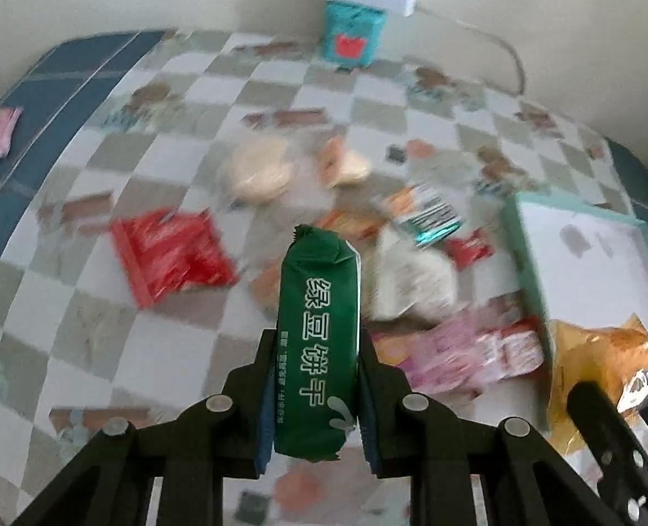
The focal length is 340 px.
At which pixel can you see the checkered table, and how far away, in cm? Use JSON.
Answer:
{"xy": [36, 313], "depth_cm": 21.1}

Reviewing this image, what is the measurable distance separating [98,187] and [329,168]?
0.227m

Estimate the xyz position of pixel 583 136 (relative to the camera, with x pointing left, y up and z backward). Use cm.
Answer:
(-46.4, 21.8, -44.3)

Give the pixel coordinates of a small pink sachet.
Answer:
[0, 133]

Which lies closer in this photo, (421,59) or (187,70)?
(187,70)

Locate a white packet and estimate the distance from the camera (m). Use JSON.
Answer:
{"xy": [411, 278], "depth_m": 0.229}

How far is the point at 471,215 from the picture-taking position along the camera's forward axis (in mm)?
317

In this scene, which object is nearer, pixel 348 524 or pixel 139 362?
pixel 348 524

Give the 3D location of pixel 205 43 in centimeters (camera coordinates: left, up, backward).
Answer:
(17.7, 33.1, -41.4)

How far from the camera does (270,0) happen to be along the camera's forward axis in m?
0.398

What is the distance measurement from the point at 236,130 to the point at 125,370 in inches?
10.07

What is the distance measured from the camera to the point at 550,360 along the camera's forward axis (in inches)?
9.05

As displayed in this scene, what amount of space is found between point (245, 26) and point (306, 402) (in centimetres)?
55.5

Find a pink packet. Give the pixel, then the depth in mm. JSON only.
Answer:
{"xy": [458, 354], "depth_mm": 197}

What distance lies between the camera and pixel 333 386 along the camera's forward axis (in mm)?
95

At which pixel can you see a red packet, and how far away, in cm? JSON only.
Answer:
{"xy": [172, 255], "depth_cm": 21.3}

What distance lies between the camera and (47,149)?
0.957 feet

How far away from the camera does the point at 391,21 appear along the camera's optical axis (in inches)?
16.13

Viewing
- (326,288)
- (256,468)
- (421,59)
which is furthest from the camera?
(421,59)

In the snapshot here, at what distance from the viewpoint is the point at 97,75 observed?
364 millimetres

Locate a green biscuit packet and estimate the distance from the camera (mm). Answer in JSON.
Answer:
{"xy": [317, 343], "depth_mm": 98}

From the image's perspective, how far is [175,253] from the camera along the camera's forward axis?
21.5 centimetres
